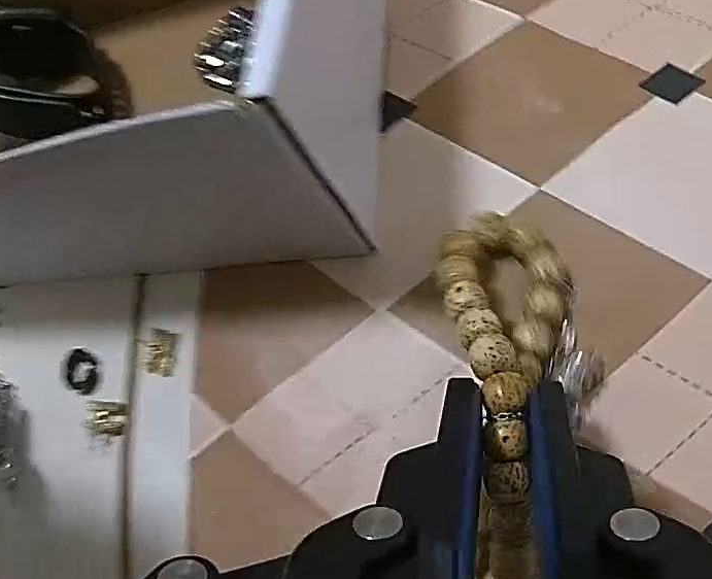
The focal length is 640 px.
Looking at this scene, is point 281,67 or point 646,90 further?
point 646,90

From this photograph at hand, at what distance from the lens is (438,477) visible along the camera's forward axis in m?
0.09

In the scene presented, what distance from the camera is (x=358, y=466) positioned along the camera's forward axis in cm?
15.1

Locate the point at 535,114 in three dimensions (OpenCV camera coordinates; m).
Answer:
(0.049, -0.048, 0.166)

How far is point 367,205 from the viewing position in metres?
0.16

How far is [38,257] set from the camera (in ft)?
0.59

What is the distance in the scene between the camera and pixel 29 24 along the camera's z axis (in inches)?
8.35

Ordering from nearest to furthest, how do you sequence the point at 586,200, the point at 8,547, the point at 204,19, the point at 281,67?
the point at 281,67, the point at 586,200, the point at 8,547, the point at 204,19

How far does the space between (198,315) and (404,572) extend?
11.9cm

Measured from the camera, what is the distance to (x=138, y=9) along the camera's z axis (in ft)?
0.77

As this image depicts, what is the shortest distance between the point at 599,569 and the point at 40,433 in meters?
0.18

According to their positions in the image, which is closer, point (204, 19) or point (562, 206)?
point (562, 206)

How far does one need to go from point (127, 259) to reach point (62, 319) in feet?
0.14

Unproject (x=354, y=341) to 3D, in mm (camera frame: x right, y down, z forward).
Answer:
(0, 13, 162)

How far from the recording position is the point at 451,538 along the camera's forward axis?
0.258ft

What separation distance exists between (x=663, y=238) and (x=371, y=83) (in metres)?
0.09

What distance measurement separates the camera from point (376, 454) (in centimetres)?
15.0

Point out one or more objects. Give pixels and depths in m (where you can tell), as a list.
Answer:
- wooden bead strand [499,351]
- white box [313,114]: 0.125 m
